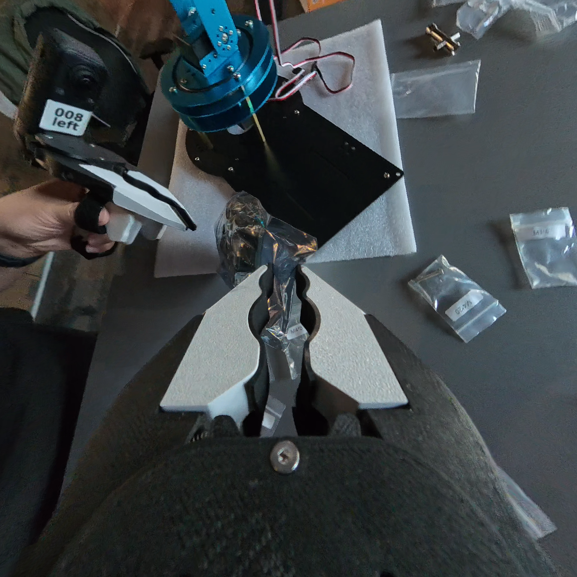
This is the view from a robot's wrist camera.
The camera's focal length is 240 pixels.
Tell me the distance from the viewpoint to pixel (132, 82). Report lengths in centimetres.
Around 132.6 cm.
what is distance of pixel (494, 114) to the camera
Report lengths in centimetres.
That's 23.1 cm.
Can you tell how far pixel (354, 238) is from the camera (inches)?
Estimated at 9.1 in.
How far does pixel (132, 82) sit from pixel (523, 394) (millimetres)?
Approximately 1953 mm.
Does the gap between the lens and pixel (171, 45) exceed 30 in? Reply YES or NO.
YES
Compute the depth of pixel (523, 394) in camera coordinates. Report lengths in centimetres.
17.0 cm.
